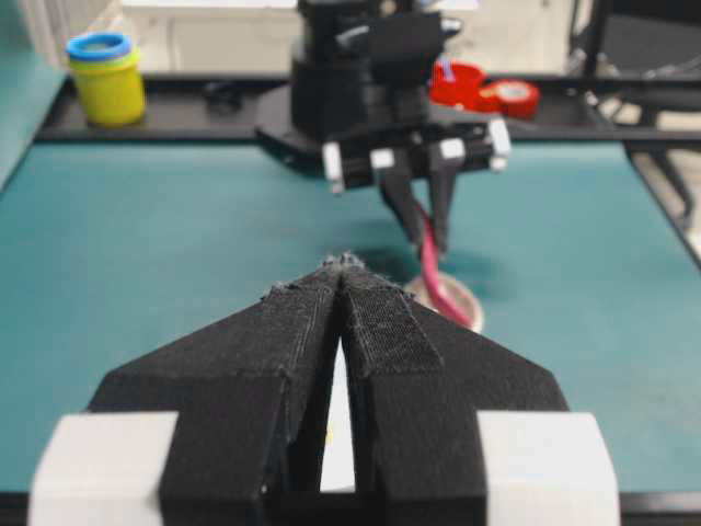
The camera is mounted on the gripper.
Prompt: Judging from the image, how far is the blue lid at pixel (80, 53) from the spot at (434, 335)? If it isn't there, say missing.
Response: About 74.8 centimetres.

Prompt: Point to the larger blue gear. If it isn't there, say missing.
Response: missing

